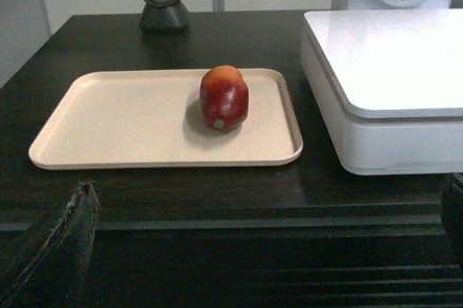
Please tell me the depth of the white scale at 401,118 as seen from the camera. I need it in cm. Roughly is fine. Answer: Close to 39 cm.
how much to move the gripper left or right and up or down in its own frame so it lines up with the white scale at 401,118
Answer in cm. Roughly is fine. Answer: Go 15 cm to the right and 14 cm down.
